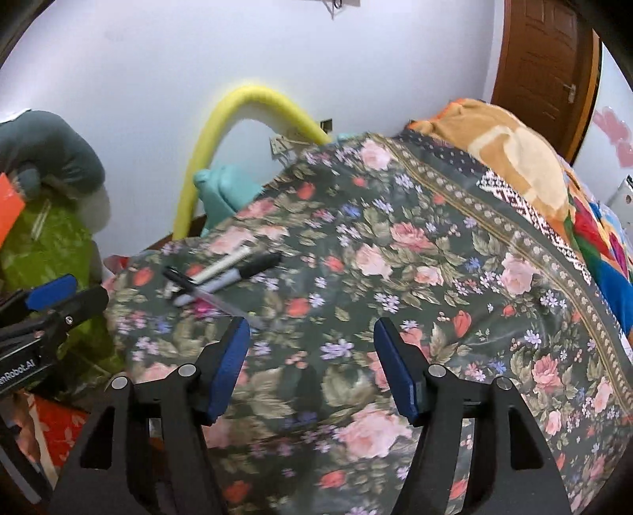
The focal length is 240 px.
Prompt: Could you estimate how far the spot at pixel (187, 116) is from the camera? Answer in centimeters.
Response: 61.9 cm

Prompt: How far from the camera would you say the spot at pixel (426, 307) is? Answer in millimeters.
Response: 218 mm

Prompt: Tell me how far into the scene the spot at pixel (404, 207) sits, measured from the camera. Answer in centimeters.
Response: 32.0 cm

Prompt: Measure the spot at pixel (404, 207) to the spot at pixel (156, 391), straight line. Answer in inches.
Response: 13.4 in

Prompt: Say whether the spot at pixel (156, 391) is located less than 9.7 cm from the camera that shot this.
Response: yes

